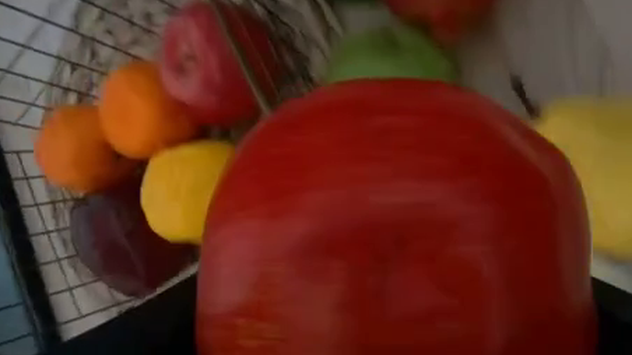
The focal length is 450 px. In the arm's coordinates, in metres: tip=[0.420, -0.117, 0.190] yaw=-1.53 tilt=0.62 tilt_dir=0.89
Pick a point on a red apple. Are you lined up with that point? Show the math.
Red apple: at (397, 270)
Where the gripper would land if lowered vertically: (391, 275)
Gap right in the picture ≈ 0.020 m
Gap up in the picture ≈ 0.006 m
Picture right, in the arm's axes = (cos(yaw), sin(yaw)) = (cos(-1.53), sin(-1.53)) = (0.041, -0.999)
Picture up, in the arm's axes = (-sin(yaw), cos(yaw)) = (0.999, 0.041)
Move = gap right × picture right + gap up × picture up = 0.020 × (0.041, -0.999) + 0.006 × (0.999, 0.041) = (0.007, -0.020) m
Target = tip + move = (0.420, -0.117) + (0.007, -0.020) = (0.427, -0.137) m
Distance to move = √(0.007² + (-0.020)²) = 0.021 m
Lined up (within 0.02 m)? 0.021 ≥ 0.02, so no
